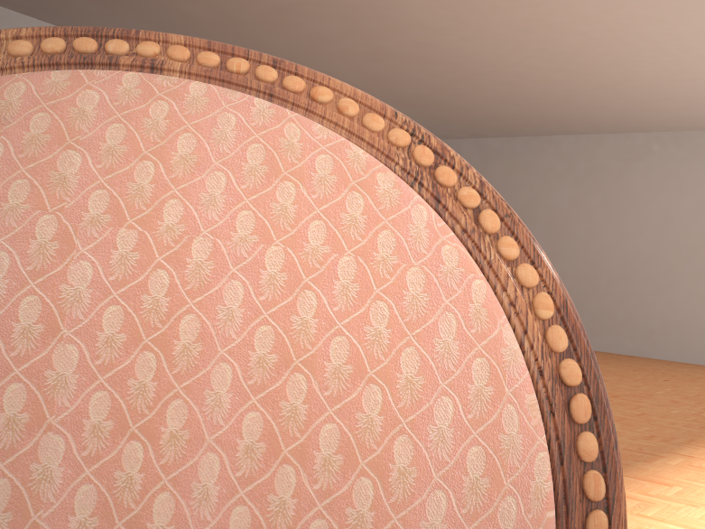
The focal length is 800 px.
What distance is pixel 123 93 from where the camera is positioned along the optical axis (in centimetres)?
31

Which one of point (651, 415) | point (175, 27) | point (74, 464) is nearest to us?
point (74, 464)

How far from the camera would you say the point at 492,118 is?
14.4 metres

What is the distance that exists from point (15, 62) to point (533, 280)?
0.22 m

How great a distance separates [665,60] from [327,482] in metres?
10.9

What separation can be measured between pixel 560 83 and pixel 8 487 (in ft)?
39.8

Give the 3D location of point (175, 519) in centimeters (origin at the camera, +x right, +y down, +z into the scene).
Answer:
(-6, 9, 27)

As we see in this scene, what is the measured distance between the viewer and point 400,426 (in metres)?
0.27

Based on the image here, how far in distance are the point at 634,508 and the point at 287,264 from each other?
3436 mm

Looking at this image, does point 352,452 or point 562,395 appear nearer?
point 352,452

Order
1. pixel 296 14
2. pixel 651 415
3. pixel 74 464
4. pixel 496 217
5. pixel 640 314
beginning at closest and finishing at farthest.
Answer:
pixel 74 464
pixel 496 217
pixel 651 415
pixel 296 14
pixel 640 314

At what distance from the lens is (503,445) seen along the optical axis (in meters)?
0.28

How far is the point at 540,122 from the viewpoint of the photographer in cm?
1434

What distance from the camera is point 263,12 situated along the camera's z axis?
386 inches

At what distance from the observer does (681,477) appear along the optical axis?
159 inches

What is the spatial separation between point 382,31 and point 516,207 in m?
6.60

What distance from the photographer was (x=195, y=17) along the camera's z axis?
405 inches

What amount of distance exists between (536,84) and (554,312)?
39.8 ft

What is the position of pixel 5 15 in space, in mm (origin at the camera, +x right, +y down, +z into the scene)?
(-4611, -3308, 10715)

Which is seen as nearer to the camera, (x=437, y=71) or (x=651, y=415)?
(x=651, y=415)

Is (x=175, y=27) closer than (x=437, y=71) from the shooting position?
Yes

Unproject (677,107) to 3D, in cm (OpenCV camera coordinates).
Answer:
(504, -243, 1237)

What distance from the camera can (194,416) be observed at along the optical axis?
0.27 meters
